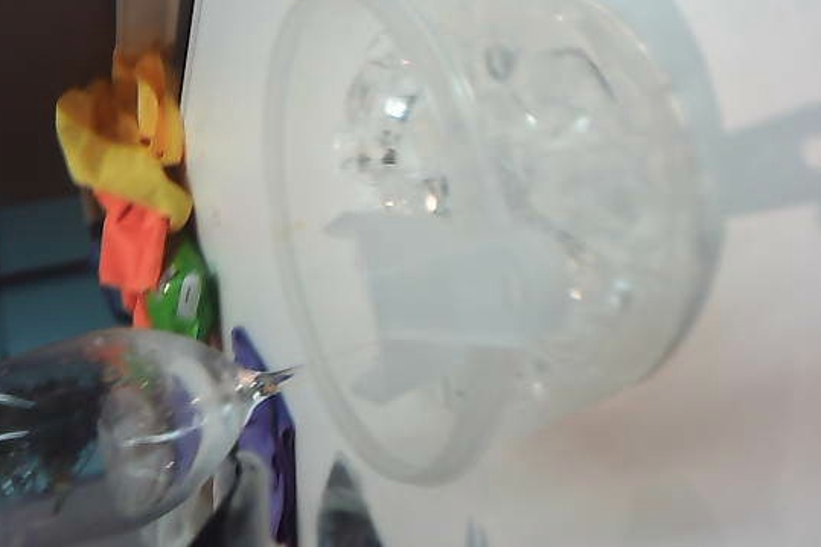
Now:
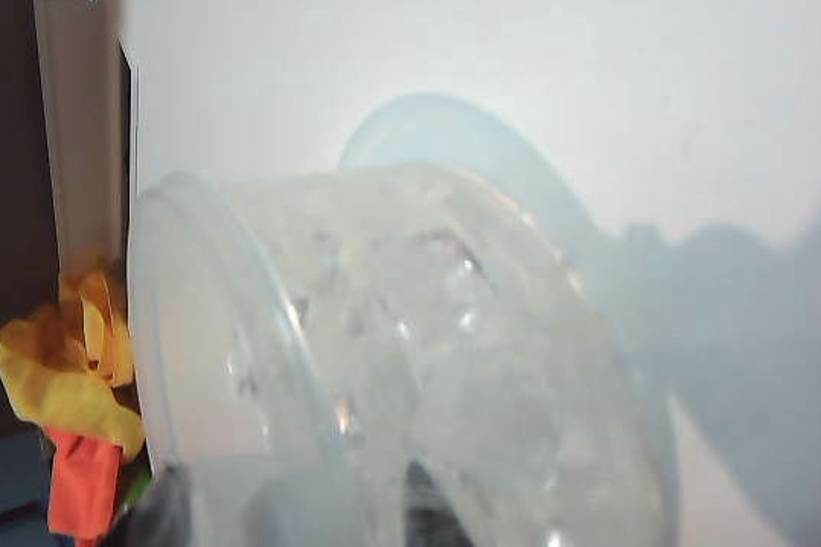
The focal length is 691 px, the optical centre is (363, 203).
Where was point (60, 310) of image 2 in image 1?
[113, 87]
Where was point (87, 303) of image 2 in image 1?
[142, 84]
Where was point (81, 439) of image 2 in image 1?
[130, 207]
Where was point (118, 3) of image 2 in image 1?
out of view
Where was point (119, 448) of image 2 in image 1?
[166, 219]
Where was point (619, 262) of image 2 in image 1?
[715, 89]
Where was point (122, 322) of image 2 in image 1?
[175, 105]
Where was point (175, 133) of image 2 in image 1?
out of view
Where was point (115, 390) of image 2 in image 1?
[165, 168]
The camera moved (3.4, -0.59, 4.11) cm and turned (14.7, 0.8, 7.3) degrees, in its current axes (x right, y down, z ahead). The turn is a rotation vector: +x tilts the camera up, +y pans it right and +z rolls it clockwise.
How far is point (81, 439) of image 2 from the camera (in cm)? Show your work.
In image 1: (130, 207)
Lens distortion: small
With the camera's turn undone = (130, 207) rotated by (-14.7, -0.8, -7.3) degrees = (123, 421)
Parallax in x = 123 - 81 = 42 px
Pixels from centre = 123 - 363 = -240 px
Depth = (focal length · move right - pixels from centre · move ahead) / parallax = (691 · 3.4 - (-240) · 4.11) / 42 = (2349.4 - (-986.4)) / 42 = 3335.8 / 42 = 79.4 cm
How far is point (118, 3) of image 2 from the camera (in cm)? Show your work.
In image 1: out of view, so can't triangulate
Estimated depth ≈ 52.2 cm
